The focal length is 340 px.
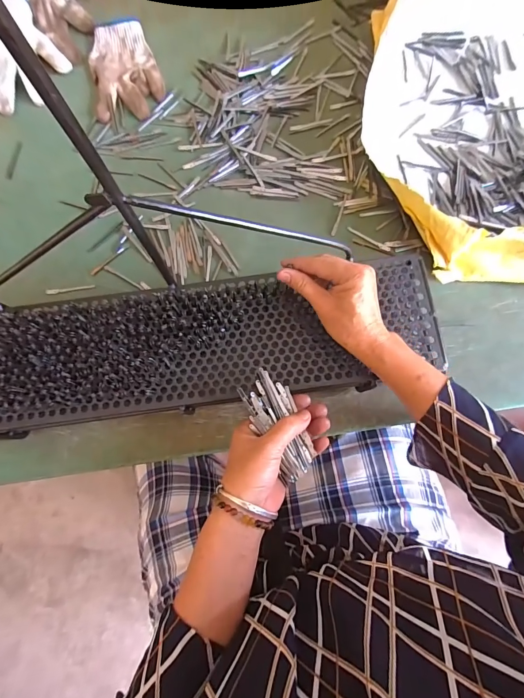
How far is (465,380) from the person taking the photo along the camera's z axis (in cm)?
45.1

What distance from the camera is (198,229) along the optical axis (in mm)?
500

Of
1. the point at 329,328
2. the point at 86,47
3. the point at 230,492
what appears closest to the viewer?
the point at 230,492

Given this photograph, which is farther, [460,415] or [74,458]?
[74,458]

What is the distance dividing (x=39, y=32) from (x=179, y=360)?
61.7cm

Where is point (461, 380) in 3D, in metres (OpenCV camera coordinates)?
(0.264, 0.041, 0.453)

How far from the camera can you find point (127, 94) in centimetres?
54.6

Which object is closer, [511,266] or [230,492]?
[230,492]

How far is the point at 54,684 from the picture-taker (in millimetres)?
929

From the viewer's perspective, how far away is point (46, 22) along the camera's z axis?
582 millimetres

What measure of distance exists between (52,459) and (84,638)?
0.843 metres

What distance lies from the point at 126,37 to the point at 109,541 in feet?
3.893

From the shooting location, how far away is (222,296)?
40.0 cm

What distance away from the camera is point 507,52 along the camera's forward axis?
0.565 metres

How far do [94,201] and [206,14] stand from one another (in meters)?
0.565

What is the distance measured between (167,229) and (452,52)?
544 mm

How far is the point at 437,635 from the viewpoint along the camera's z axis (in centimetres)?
22.4

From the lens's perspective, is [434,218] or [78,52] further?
[78,52]

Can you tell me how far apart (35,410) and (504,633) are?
17.41 inches

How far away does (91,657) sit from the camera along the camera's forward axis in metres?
0.920

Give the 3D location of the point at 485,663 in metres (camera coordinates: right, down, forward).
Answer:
(0.129, 0.182, 0.198)

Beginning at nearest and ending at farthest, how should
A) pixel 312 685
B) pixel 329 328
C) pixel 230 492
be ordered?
pixel 312 685
pixel 230 492
pixel 329 328

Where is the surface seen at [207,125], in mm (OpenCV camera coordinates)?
(-85, -348, 535)
